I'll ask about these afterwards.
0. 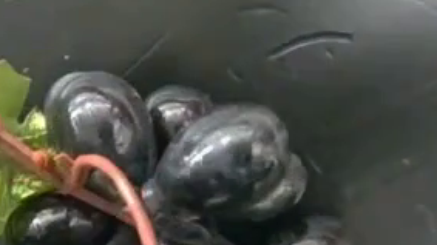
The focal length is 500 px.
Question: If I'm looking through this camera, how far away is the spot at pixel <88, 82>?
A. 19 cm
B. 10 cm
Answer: B

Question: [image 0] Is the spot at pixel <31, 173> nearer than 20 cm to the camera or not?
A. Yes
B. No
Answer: A

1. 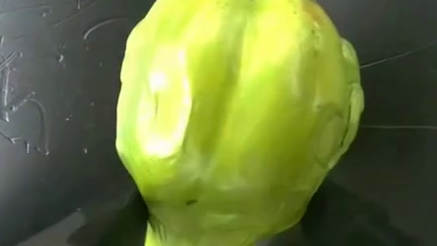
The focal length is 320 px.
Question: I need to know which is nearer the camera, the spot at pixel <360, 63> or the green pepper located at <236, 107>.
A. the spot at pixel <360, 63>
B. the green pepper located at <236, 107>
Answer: B

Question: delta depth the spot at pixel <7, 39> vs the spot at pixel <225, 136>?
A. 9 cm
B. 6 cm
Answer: B

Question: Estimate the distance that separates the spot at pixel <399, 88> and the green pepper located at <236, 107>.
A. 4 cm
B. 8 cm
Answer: B

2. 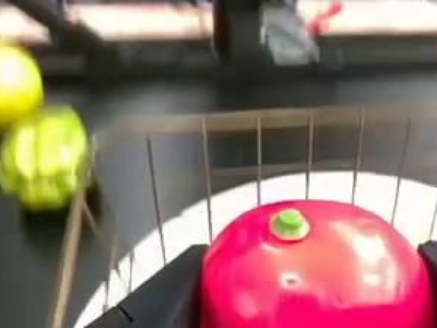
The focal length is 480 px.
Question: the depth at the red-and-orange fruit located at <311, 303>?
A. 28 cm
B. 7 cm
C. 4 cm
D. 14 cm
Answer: B

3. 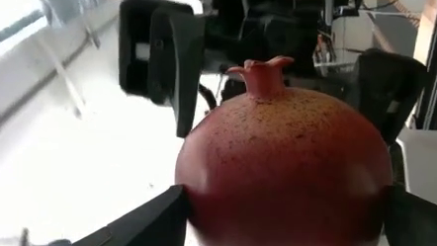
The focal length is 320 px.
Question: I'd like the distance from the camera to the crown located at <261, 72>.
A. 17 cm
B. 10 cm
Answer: B

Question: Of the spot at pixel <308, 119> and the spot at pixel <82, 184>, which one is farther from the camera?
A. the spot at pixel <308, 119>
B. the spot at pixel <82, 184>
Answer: B

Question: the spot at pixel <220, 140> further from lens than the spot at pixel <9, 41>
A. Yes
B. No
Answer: B

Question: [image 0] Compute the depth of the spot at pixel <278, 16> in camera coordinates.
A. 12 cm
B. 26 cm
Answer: A

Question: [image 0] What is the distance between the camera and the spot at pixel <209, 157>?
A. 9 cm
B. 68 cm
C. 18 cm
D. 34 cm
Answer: A

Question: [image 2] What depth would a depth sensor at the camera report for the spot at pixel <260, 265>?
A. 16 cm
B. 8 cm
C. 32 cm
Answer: B

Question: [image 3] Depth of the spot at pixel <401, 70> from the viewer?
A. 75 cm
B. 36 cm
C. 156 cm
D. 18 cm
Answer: D

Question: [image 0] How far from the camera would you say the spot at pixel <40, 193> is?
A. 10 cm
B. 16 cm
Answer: A

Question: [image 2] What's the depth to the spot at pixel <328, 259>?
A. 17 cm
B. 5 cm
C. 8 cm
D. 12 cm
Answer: C

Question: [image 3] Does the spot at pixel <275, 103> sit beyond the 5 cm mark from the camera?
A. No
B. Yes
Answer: B

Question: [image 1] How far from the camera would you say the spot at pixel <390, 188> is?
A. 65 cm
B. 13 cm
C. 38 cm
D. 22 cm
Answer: B

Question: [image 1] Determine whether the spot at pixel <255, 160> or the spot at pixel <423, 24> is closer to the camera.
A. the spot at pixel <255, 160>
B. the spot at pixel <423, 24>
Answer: A

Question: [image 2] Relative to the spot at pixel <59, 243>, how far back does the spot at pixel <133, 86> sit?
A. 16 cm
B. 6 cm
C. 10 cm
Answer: A

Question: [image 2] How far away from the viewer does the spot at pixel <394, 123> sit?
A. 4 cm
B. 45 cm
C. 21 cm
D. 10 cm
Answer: B

